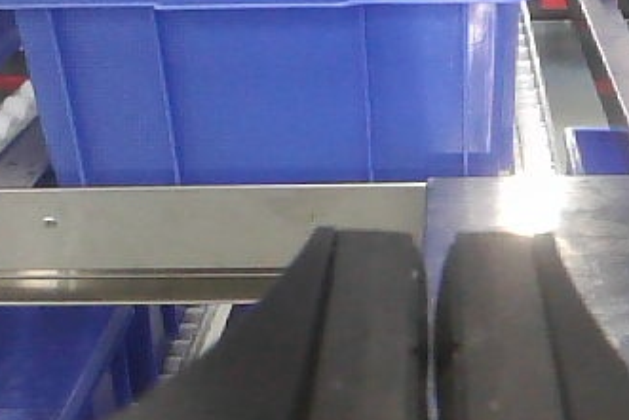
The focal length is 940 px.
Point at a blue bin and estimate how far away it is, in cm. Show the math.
Location: (240, 21)
Edge pixels: (20, 21), (518, 14)
Size in pixels = √((518 - 20)² + (21 - 14)²) = 498 px
True size ≈ 32.0 cm
Distance = focal length · true size / size in pixels = 940 · 32.0 / 498 = 60.4 cm
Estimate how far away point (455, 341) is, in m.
0.092
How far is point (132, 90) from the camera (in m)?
0.627
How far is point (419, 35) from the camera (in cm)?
60.3
